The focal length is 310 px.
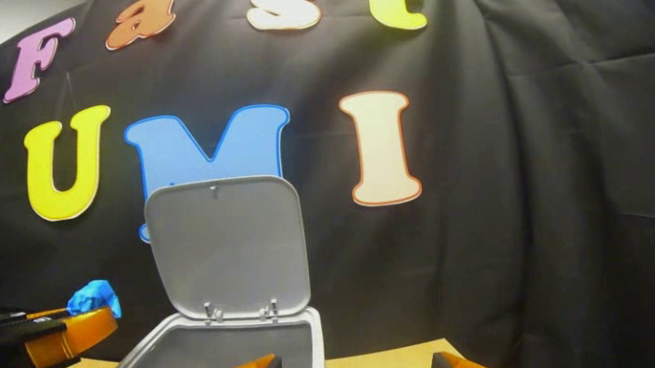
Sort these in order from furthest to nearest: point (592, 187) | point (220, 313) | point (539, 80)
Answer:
point (539, 80) → point (592, 187) → point (220, 313)

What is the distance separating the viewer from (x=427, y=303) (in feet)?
2.220

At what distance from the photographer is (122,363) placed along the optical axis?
0.193 m

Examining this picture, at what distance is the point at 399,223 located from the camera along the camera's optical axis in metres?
0.678

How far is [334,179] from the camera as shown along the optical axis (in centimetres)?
65.9

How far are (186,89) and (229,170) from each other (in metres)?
0.250

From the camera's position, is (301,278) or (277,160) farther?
(277,160)

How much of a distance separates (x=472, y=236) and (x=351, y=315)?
37.3 centimetres

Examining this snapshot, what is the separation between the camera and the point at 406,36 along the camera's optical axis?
0.708m

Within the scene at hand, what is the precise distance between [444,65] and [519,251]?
60.2 centimetres

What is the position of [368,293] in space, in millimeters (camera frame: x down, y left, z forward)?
(284, -92, 655)

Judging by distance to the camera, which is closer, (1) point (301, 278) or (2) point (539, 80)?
(1) point (301, 278)

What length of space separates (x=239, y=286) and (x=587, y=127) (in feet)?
2.552

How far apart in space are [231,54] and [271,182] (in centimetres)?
48.9

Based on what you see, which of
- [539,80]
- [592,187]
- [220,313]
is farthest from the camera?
[539,80]

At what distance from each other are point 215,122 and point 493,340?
985 millimetres

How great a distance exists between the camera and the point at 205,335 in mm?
320

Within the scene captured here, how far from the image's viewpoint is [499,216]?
0.693 m

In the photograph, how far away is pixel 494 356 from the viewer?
0.686 metres

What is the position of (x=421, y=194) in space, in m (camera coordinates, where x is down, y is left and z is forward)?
(0.024, -0.216, 0.689)

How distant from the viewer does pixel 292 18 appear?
66.9 centimetres

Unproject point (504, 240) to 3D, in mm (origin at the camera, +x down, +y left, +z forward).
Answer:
(153, -461, 693)

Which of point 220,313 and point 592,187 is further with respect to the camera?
point 592,187
